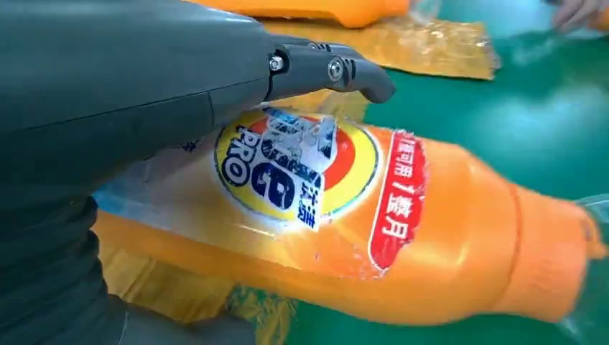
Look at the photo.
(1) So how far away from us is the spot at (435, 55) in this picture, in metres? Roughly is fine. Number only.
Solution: 0.30
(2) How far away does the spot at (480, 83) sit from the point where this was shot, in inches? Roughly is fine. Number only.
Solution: 11
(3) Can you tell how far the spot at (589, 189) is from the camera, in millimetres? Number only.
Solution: 199
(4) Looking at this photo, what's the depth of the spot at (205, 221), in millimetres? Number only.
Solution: 123
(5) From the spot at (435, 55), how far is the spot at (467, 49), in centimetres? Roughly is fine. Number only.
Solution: 4
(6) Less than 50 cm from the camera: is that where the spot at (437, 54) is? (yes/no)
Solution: yes
